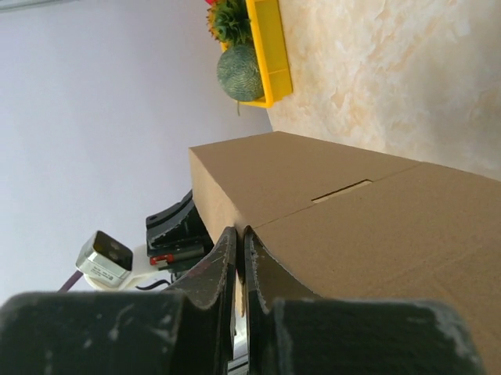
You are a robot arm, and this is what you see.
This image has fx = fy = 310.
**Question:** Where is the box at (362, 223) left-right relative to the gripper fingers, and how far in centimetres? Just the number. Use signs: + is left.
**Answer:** -5.0

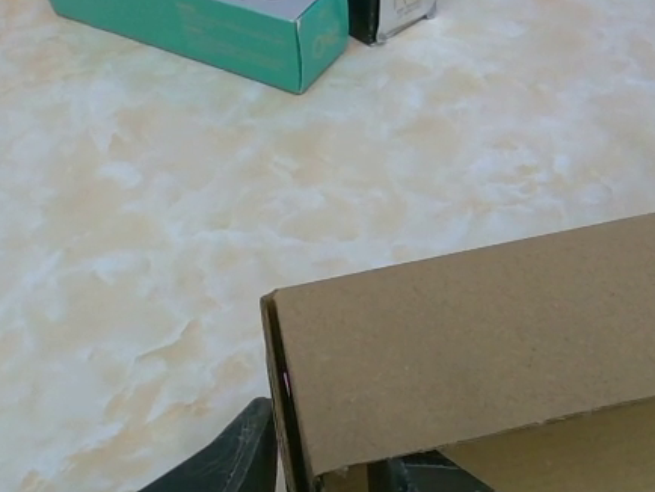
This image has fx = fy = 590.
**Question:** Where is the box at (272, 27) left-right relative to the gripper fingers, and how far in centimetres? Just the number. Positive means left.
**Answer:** 2.4

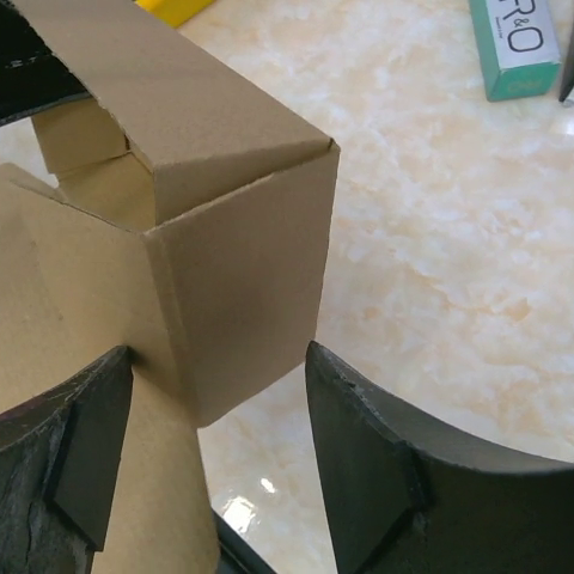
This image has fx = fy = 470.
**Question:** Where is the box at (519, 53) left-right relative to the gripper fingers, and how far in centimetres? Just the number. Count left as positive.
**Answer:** -24.7

